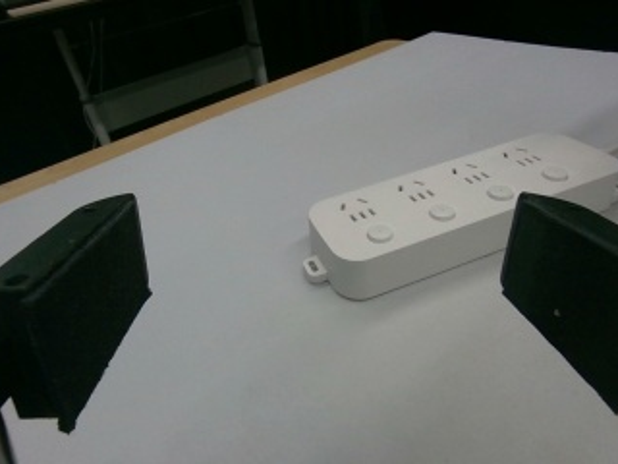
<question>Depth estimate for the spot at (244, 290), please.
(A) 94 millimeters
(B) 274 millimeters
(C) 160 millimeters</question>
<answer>B</answer>
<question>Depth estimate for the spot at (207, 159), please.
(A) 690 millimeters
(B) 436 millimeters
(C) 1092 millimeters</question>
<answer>B</answer>
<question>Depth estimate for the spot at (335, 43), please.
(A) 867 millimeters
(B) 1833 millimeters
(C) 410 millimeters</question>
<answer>B</answer>
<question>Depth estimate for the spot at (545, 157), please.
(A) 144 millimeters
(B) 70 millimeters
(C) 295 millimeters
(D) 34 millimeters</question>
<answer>C</answer>
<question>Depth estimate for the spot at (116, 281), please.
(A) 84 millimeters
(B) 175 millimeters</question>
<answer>A</answer>
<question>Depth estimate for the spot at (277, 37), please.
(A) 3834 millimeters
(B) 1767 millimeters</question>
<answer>B</answer>
